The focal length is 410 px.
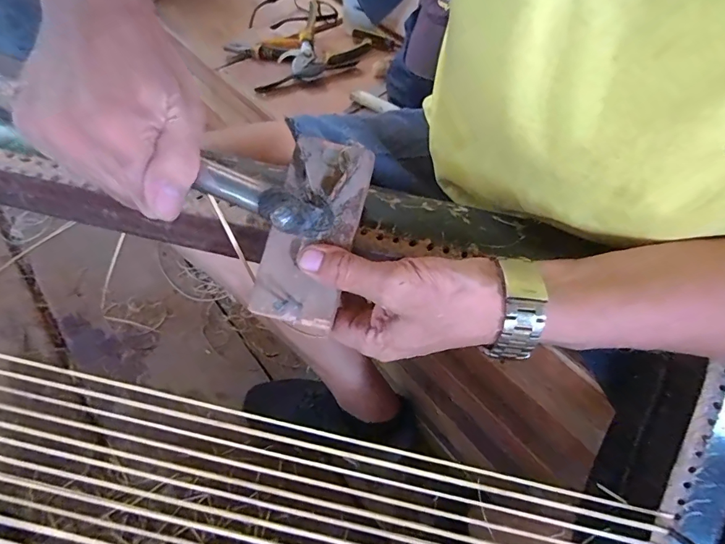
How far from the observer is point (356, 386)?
1.928ft

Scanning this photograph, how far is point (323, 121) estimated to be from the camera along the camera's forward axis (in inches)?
17.86

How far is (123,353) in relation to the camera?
73.3 centimetres

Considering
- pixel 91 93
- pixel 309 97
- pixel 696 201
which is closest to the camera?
pixel 91 93

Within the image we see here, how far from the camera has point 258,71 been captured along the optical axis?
725mm

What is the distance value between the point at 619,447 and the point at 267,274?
0.34 m

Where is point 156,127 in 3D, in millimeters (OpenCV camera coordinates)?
(-110, -78, 217)

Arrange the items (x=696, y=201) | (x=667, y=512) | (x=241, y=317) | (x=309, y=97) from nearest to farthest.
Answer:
(x=696, y=201) < (x=667, y=512) < (x=309, y=97) < (x=241, y=317)

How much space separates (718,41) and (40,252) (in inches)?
40.99

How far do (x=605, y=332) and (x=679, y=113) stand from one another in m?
0.12

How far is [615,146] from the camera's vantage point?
0.22 m

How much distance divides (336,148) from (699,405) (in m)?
0.32

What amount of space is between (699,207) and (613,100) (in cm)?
8.4

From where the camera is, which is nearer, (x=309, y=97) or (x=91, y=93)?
(x=91, y=93)

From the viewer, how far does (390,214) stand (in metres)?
0.32

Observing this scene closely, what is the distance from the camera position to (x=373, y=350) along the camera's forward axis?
26.6 cm

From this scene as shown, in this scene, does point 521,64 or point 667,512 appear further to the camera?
point 667,512

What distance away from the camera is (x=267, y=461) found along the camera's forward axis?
12.32 inches

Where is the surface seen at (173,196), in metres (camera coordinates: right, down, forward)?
(-0.104, -0.041, 0.222)

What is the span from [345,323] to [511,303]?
11.0cm

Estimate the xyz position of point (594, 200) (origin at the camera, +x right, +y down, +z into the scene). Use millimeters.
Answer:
(151, -46, 264)

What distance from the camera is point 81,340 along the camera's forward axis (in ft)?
2.45

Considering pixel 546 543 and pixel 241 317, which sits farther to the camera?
pixel 241 317
